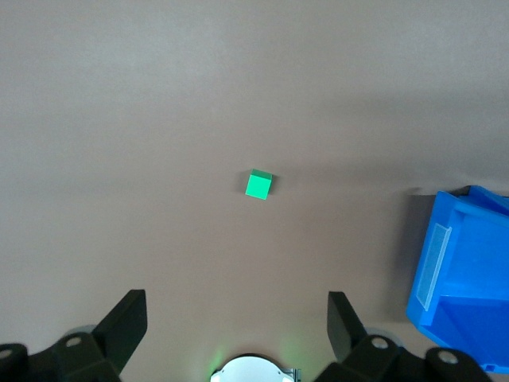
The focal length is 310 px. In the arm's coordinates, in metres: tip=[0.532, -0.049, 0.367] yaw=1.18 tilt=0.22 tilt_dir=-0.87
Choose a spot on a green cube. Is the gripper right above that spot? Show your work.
Green cube: pixel (258, 185)
Where the gripper would land: (273, 169)
Error right in the picture ≈ -0.021 m
Error up in the picture ≈ -0.020 m
Picture right, in the arm's axes = (cos(yaw), sin(yaw)) = (cos(1.18), sin(1.18)) = (0.381, 0.925)
Picture up, in the arm's axes = (-sin(yaw), cos(yaw)) = (-0.925, 0.381)
Move = error right × picture right + error up × picture up = -0.021 × (0.381, 0.925) + (-0.020) × (-0.925, 0.381) = (0.010, -0.027) m
Target = tip + move = (0.532, -0.049) + (0.010, -0.027) = (0.542, -0.076) m
Length of the move = √(0.010² + (-0.027)²) = 0.029 m
Lined up (within 0.02 m)? 0.029 ≥ 0.02, so no
